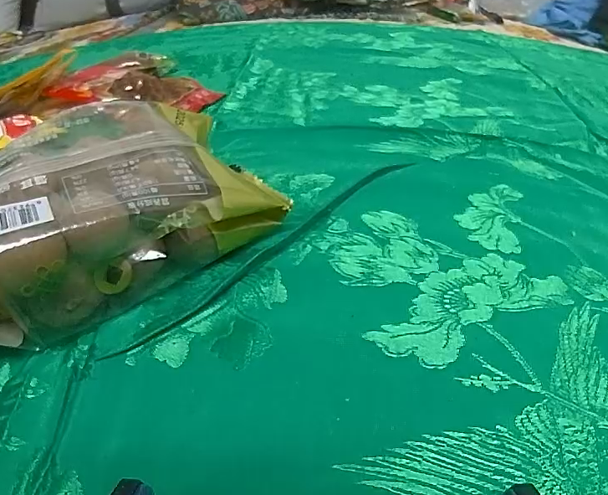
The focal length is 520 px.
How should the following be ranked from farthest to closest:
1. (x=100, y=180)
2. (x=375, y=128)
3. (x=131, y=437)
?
(x=375, y=128) > (x=100, y=180) > (x=131, y=437)

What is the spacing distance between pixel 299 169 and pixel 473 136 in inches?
4.11

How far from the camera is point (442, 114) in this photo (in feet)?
1.003

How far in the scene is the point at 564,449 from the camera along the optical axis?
0.119 meters

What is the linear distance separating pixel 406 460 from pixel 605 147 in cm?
25.3

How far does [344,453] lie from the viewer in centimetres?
12.3

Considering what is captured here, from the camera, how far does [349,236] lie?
19.8 centimetres

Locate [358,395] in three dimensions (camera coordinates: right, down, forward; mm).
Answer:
(15, 41, 138)

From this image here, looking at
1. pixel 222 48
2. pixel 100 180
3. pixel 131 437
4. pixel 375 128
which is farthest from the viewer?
pixel 222 48

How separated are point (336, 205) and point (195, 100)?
0.163 meters

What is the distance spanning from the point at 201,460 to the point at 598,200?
211 millimetres

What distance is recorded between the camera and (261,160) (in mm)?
253

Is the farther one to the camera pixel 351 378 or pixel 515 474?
pixel 351 378

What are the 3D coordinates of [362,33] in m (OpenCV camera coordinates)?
(0.059, -0.229, 0.513)

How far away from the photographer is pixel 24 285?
144 millimetres

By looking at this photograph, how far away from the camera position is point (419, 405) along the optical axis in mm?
134

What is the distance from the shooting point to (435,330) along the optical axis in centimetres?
15.7

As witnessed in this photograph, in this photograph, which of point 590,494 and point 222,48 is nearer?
point 590,494

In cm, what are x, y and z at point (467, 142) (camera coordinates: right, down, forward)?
(8.7, -5.9, 26.9)

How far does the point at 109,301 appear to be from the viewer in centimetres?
16.2

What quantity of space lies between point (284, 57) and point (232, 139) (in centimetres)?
18.1

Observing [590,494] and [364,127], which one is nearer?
[590,494]

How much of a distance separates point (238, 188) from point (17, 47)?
1.267 meters
